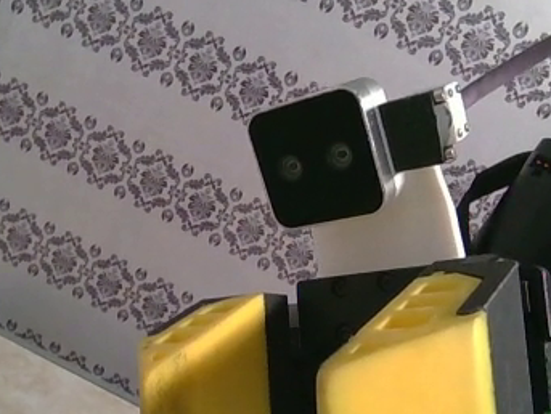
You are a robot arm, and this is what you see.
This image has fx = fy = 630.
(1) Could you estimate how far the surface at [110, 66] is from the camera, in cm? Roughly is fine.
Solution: I'd estimate 68 centimeters.
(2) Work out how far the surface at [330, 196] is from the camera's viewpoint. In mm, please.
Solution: Roughly 211 millimeters from the viewpoint.
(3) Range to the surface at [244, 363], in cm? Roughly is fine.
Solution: About 18 centimeters from the camera.
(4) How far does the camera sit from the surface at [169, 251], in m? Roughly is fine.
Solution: 0.71 meters.
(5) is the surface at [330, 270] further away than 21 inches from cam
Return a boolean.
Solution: false
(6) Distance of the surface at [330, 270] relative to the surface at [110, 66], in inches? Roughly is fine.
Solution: roughly 21 inches
